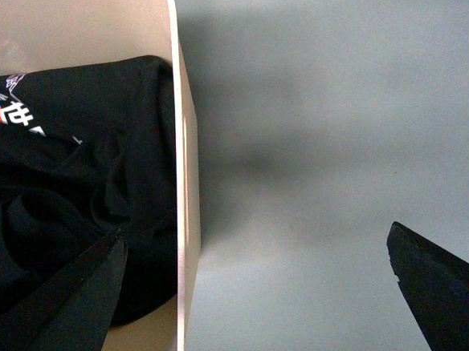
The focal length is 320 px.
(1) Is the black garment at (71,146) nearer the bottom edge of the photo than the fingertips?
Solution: No.
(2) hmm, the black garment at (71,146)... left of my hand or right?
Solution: Left.
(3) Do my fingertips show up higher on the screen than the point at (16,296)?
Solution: Yes.
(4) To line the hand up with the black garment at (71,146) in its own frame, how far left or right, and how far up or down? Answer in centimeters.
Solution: 16.8cm left, 8.2cm down.
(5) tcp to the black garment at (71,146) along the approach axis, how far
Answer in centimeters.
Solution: About 22.0cm.
